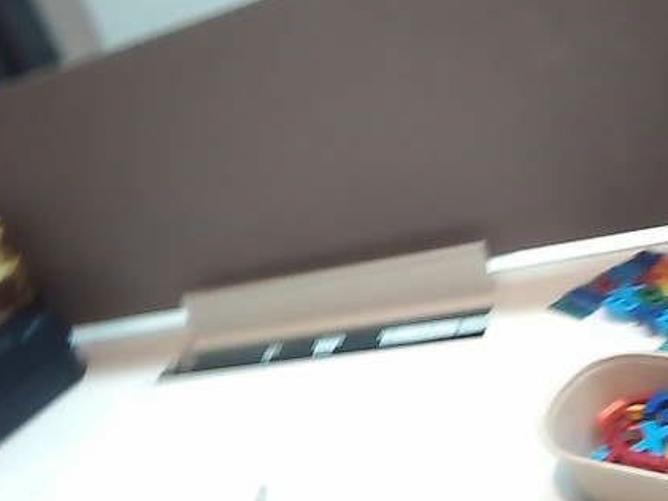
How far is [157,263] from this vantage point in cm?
88.4

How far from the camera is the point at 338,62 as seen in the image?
696mm

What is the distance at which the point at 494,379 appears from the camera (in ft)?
1.89

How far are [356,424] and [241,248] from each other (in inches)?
12.32

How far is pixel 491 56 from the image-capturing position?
65.1 centimetres

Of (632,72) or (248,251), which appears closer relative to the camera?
(632,72)

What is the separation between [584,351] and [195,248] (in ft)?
1.54

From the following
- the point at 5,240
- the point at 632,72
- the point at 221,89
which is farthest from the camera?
the point at 5,240

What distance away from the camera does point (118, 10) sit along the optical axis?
2.59 metres

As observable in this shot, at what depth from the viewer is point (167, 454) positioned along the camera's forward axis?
2.106 feet

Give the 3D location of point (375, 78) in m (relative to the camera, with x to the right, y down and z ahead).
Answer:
(0.040, -0.166, 0.693)

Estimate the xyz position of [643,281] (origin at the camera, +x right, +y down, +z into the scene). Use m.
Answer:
(0.267, 0.027, 0.613)

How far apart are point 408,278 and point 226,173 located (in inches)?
9.10

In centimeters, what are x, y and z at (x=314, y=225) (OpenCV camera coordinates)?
(-2.1, -2.7, 79.0)

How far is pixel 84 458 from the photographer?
0.68 meters

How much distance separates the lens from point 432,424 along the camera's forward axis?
0.55 metres

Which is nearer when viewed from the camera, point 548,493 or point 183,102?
point 548,493

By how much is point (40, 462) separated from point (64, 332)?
0.592 feet

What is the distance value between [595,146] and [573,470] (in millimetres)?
357

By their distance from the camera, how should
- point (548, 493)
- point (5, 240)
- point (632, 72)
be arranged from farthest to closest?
point (5, 240) → point (632, 72) → point (548, 493)

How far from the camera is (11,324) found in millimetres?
847

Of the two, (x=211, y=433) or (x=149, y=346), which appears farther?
(x=149, y=346)

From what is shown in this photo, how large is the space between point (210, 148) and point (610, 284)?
43.2 centimetres
